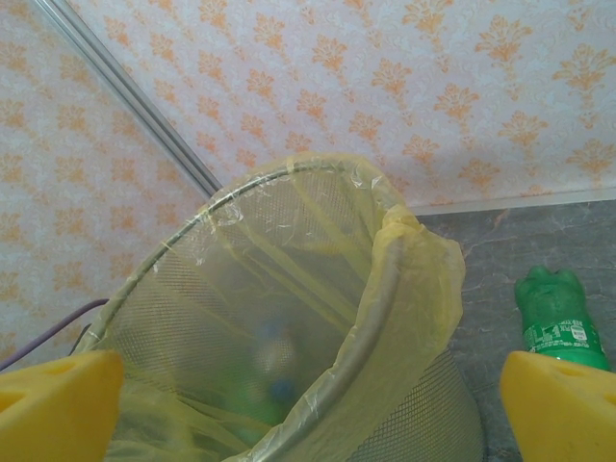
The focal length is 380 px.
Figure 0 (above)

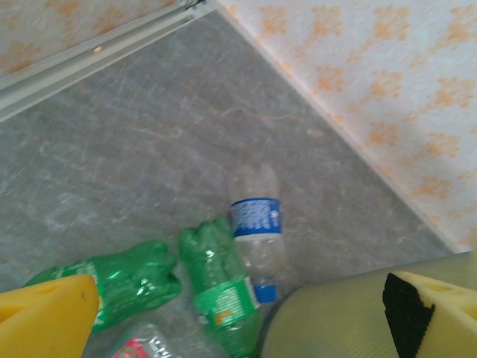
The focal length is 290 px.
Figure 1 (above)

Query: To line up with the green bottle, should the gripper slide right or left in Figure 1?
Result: Left
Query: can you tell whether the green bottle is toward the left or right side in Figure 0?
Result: Right
